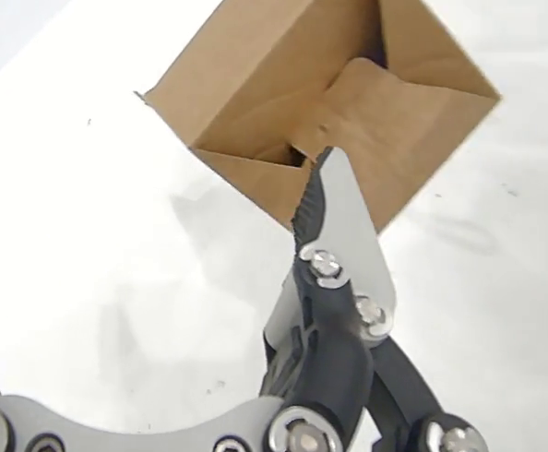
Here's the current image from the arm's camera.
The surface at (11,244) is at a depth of 327 millimetres.
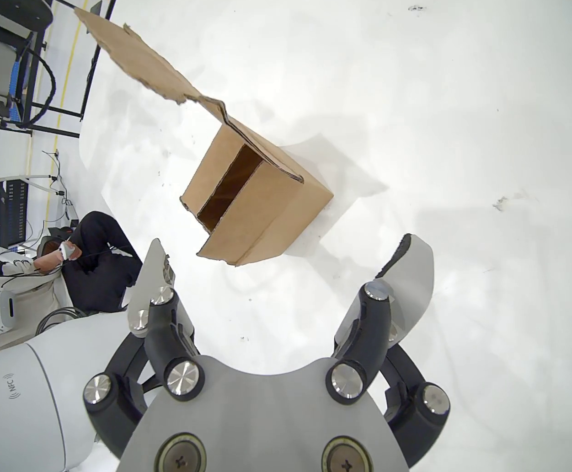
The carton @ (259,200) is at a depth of 142 millimetres.
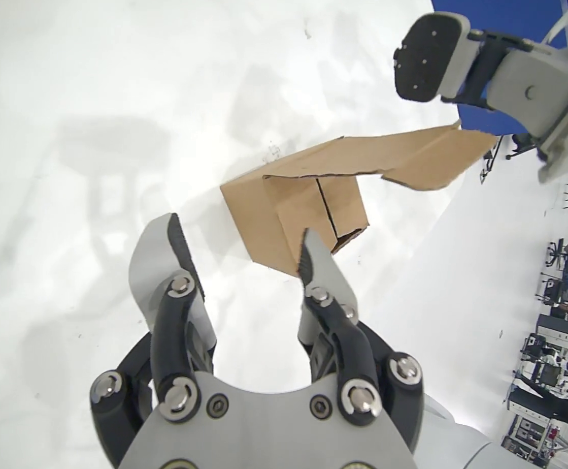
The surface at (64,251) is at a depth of 156 millimetres.
